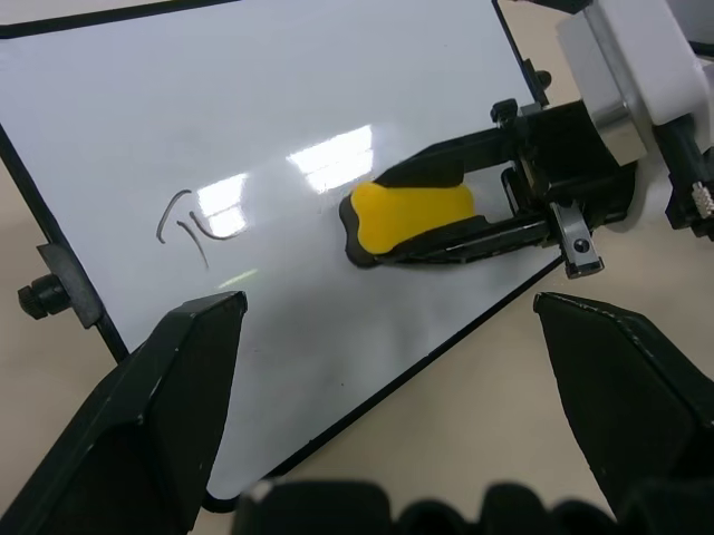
How far does the pi sign at [204, 227] lie from the point of view of this shot?
Answer: Approximately 7.0 inches
How far does the surface at [180, 394] lie from the point of view of this shot?
Answer: Approximately 2.6 inches
How far does the surface at [357, 207] lie from the point of view of this shot?
Answer: Approximately 7.6 inches
How far does the surface at [646, 96] lie from the point of view of this shot?
Answer: Approximately 4.4 inches
How far does the surface at [598, 347] lie from the point of view of this shot?
Answer: Approximately 3.1 inches
How far does the surface at [326, 242] lie from the point of view of this shot?
Answer: Approximately 7.9 inches
